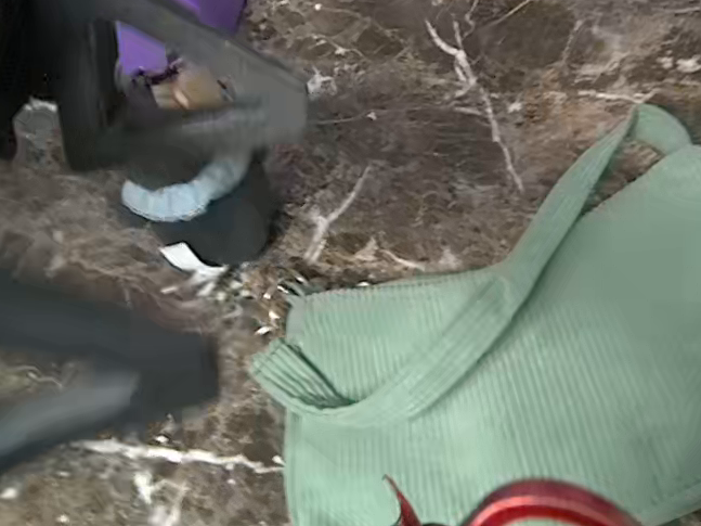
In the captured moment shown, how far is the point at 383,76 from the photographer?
50.4 cm

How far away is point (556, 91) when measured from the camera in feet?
1.42

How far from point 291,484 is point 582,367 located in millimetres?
145

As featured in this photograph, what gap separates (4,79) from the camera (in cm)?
19.4

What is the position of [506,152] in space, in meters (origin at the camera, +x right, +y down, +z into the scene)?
(0.097, -0.063, 0.429)

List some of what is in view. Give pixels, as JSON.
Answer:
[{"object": "red hook", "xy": [561, 507]}]

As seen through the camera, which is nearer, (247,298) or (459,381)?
(459,381)

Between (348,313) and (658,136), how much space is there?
18.9cm

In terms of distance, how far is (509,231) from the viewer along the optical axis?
40.3cm

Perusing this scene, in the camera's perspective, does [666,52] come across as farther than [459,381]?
Yes

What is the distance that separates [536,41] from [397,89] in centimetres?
10.0

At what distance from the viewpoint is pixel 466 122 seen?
453 mm

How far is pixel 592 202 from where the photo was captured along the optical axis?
38.2 cm

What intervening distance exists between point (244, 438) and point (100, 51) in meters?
0.26

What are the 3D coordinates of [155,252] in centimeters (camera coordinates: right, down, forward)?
(-12.3, -1.0, 51.1)

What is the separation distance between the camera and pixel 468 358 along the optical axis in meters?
0.35

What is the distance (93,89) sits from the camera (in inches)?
7.92
